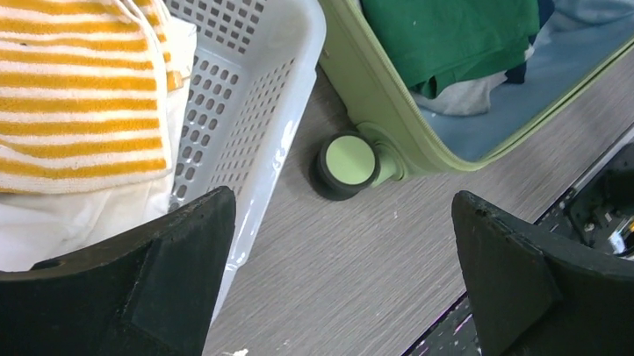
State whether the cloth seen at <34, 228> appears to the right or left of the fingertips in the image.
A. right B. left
B
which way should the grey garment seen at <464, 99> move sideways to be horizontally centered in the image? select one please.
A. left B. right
A
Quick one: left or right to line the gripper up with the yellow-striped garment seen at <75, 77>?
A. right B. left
B
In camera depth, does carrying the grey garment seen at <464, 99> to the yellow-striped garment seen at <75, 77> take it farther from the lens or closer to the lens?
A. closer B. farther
A
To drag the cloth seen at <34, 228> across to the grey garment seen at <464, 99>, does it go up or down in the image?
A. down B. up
B
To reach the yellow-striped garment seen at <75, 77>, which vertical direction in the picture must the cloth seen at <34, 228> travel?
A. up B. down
A
